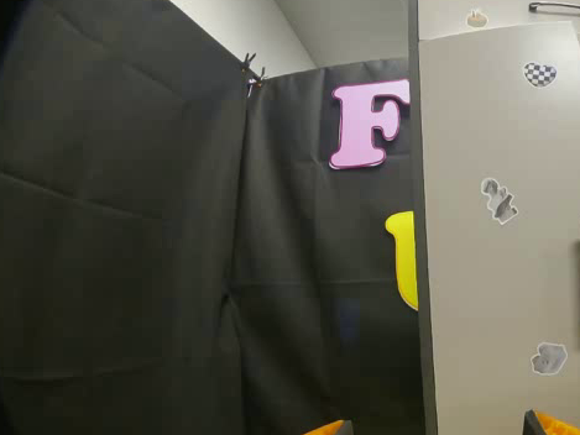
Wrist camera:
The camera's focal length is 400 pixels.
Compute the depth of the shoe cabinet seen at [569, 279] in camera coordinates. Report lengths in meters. 0.367 m
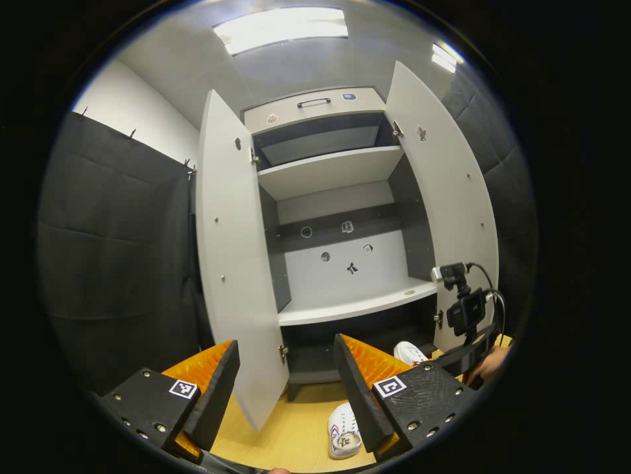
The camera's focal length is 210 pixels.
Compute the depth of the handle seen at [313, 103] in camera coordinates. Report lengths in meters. 0.581 m
